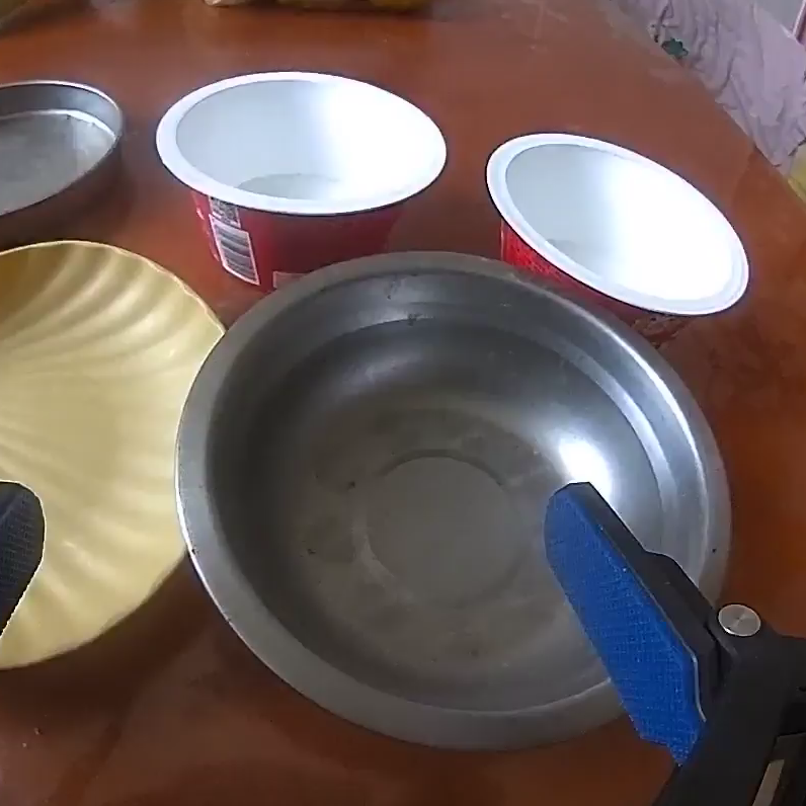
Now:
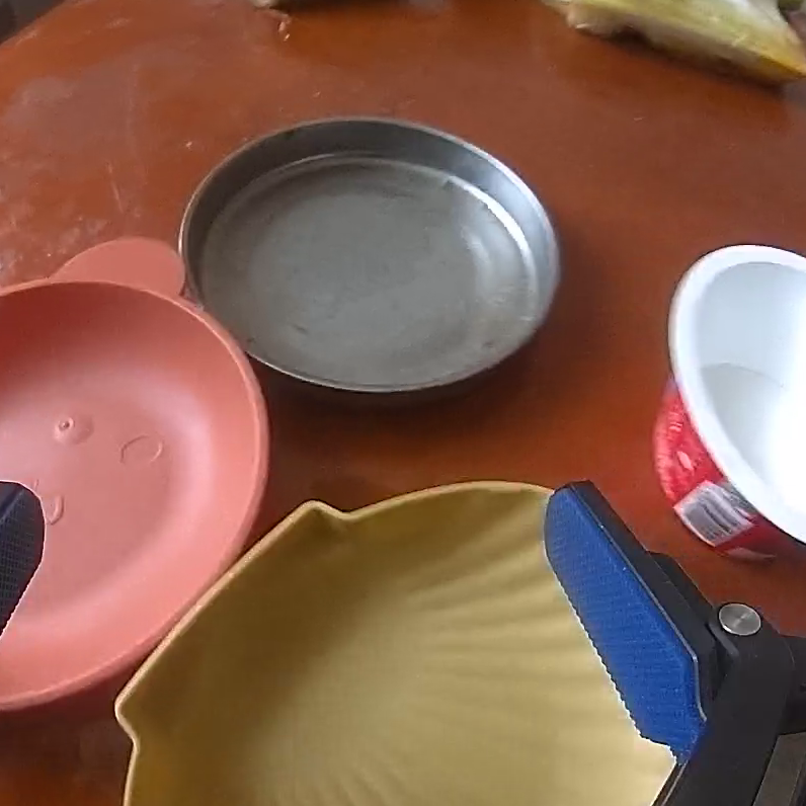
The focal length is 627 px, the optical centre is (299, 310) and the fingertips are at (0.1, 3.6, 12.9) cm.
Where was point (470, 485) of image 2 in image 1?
[26, 247]
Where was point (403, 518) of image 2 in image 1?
out of view
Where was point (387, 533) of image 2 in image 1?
out of view
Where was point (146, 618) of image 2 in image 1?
out of view
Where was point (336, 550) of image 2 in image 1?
out of view
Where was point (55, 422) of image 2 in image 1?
out of view
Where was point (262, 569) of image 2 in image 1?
out of view
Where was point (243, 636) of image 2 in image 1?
out of view
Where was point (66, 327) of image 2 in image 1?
out of view
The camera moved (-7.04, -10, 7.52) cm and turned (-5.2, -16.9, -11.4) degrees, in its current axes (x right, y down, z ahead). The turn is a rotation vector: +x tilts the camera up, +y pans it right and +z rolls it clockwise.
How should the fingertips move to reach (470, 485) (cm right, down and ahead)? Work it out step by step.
Same point in image 1: (26, 247)
Lens distortion: significant, but it mostly cancels in the depth
With the camera's turn undone = (26, 247) rotated by (5.2, 16.9, 11.4) degrees = (244, 164)
Disparity in y = 164 - 485 = -321 px
Pixels from centre = 164 - 310 = -146 px
Depth = (focal length · move down - pixels from centre · move ahead) / disparity = (627 · (-10) - (-146) · 7.52) / (-321) = (-6270 - (-1097.92)) / (-321) = -5172.08 / (-321) = 16.1 cm
Right of the camera ≈ 4.6 cm
Down from the camera ≈ 4.8 cm
Offset = (right, down, depth) - fingertips = (4.6, 4.8, 16.1) - (0.1, 3.6, 12.9) = (4.5, 1.2, 3.2) cm
Between the fingers? no
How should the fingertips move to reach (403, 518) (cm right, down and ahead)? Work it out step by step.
Same point in image 1: out of view, so can't triangulate
Depth ≈ 15.1 cm
Right of the camera ≈ 2.6 cm
Down from the camera ≈ 5.3 cm
Offset = (right, down, depth) - fingertips = (2.6, 5.3, 15.1) - (0.1, 3.6, 12.9) = (2.5, 1.7, 2.2) cm
Between the fingers? no
